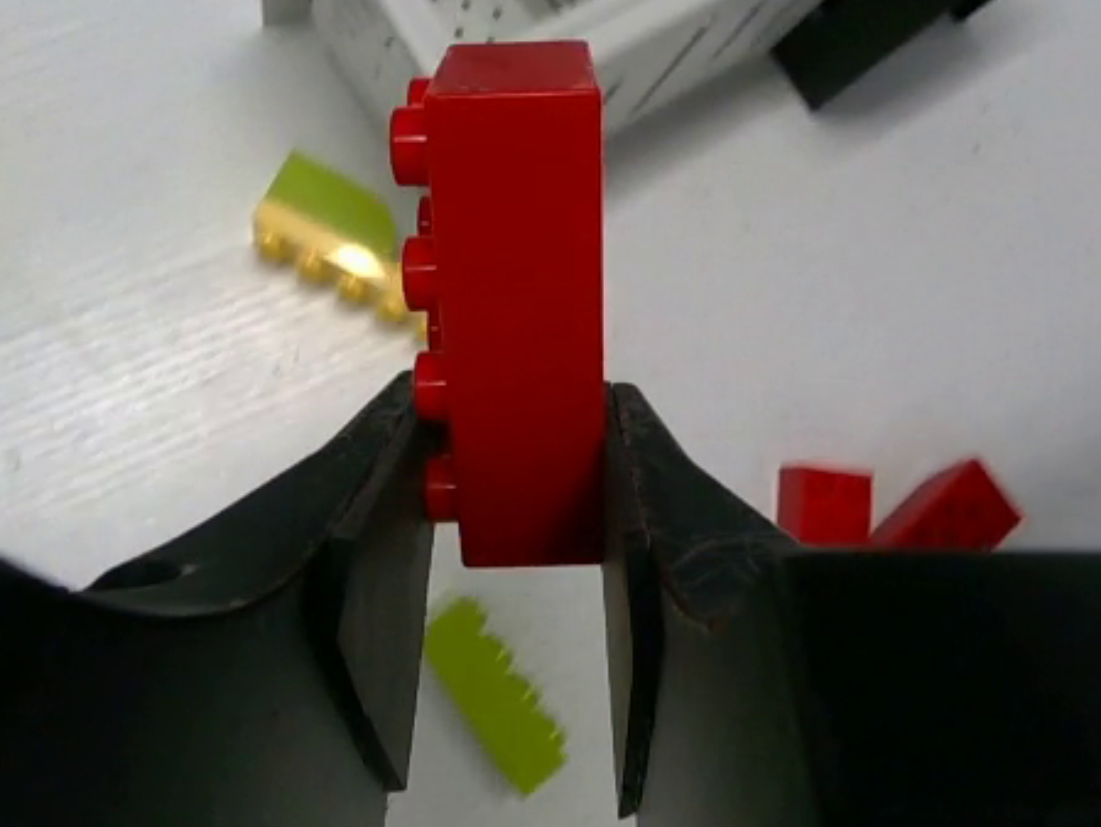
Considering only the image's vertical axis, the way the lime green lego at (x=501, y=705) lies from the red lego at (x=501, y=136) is down.
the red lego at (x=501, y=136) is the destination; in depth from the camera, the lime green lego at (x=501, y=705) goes closer
